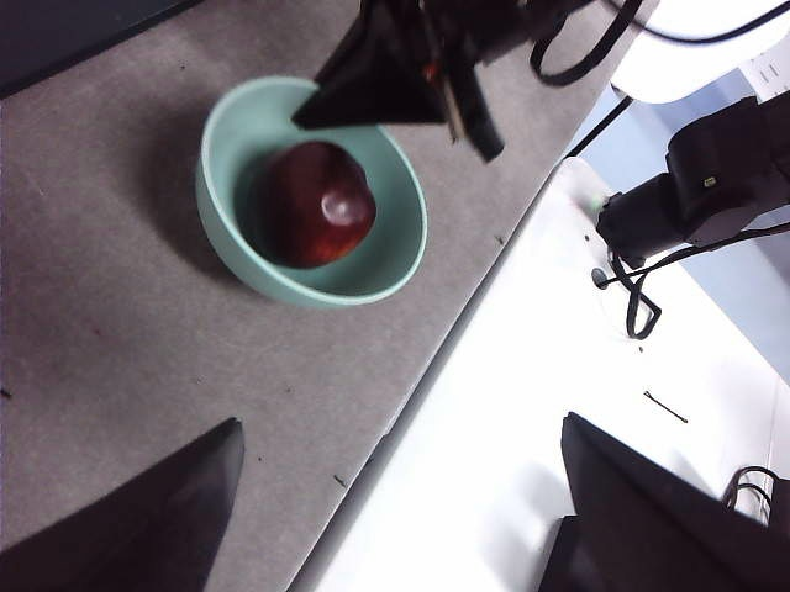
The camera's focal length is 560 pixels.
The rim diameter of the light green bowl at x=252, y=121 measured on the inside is 11.2 cm.
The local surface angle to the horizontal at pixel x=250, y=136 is 58 degrees.
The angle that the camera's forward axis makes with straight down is 37 degrees.
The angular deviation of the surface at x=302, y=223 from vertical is 36 degrees.
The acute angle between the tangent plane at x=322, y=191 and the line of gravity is 65 degrees.
